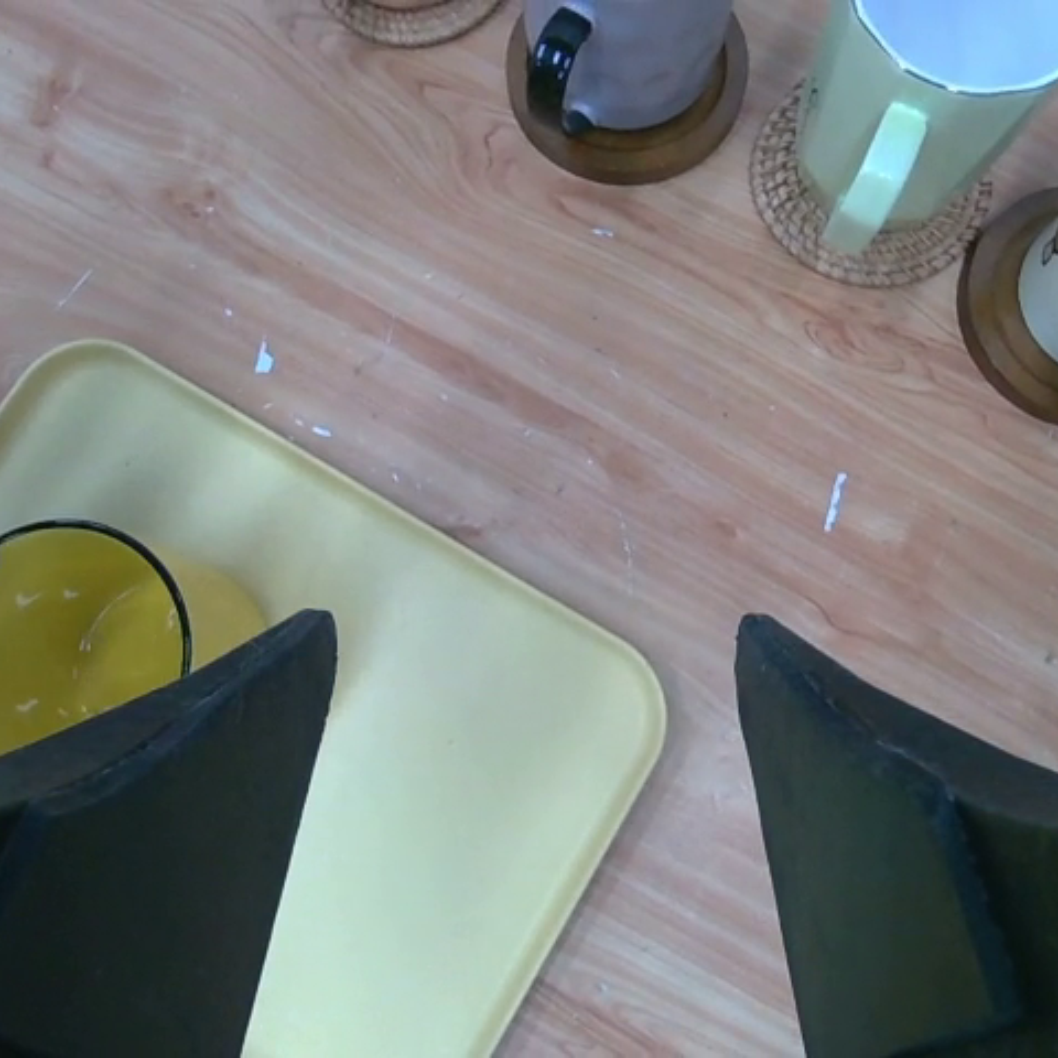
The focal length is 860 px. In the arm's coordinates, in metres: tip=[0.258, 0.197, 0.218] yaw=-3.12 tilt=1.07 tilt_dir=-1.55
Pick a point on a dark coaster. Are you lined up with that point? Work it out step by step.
Dark coaster: pixel (646, 155)
Where the gripper would land if lowered vertically: (548, 674)
Offset right in the image ≈ 0.041 m
Offset up in the image ≈ 0.225 m
Image right, in the arm's axes = (cos(yaw), sin(yaw)) = (cos(-3.12), sin(-3.12)) = (-1.000, -0.022)
Image up, in the arm's axes = (-sin(yaw), cos(yaw)) = (0.022, -1.000)
Move = offset right · image right + offset up · image up = 0.041 · (-1.000, -0.022) + 0.225 · (0.022, -1.000) = (-0.036, -0.226) m
Goal = tip + move = (0.258, 0.197) + (-0.036, -0.226) = (0.222, -0.029) m
Distance to move = √((-0.036)² + (-0.226)²) = 0.229 m
Lined up (within 0.02 m)? 0.229 ≥ 0.02, so no
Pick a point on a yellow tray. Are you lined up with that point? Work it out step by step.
Yellow tray: pixel (494, 737)
Where the gripper would land if lowered vertically: (548, 674)
Offset right in the image ≈ -0.022 m
Offset up in the image ≈ -0.025 m
Image right, in the arm's axes = (cos(yaw), sin(yaw)) = (cos(-3.12), sin(-3.12)) = (-1.000, -0.022)
Image up, in the arm's axes = (-sin(yaw), cos(yaw)) = (0.022, -1.000)
Move = offset right · image right + offset up · image up = -0.022 · (-1.000, -0.022) + (-0.025) · (0.022, -1.000) = (0.021, 0.025) m
Goal = tip + move = (0.258, 0.197) + (0.021, 0.025) = (0.279, 0.222) m
Distance to move = √(0.021² + 0.025²) = 0.033 m
Lined up (within 0.02 m)? 0.033 ≥ 0.02, so no
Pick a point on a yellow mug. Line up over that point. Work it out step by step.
Yellow mug: pixel (87, 618)
Where the gripper would land if lowered vertically: (548, 674)
Offset right in the image ≈ -0.181 m
Offset up in the image ≈ 0.019 m
Image right, in the arm's axes = (cos(yaw), sin(yaw)) = (cos(-3.12), sin(-3.12)) = (-1.000, -0.022)
Image up, in the arm's axes = (-sin(yaw), cos(yaw)) = (0.022, -1.000)
Move = offset right · image right + offset up · image up = -0.181 · (-1.000, -0.022) + 0.019 · (0.022, -1.000) = (0.181, -0.015) m
Goal = tip + move = (0.258, 0.197) + (0.181, -0.015) = (0.439, 0.182) m
Distance to move = √(0.181² + (-0.015)²) = 0.182 m
Lined up before the move (within 0.02 m)? 0.182 ≥ 0.02, so no
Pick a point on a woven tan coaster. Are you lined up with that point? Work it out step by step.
Woven tan coaster: pixel (907, 254)
Where the gripper would land if lowered vertically: (548, 674)
Offset right in the image ≈ 0.156 m
Offset up in the image ≈ 0.183 m
Image right, in the arm's axes = (cos(yaw), sin(yaw)) = (cos(-3.12), sin(-3.12)) = (-1.000, -0.022)
Image up, in the arm's axes = (-sin(yaw), cos(yaw)) = (0.022, -1.000)
Move = offset right · image right + offset up · image up = 0.156 · (-1.000, -0.022) + 0.183 · (0.022, -1.000) = (-0.152, -0.186) m
Goal = tip + move = (0.258, 0.197) + (-0.152, -0.186) = (0.106, 0.011) m
Distance to move = √((-0.152)² + (-0.186)²) = 0.240 m
Lined up (within 0.02 m)? 0.240 ≥ 0.02, so no
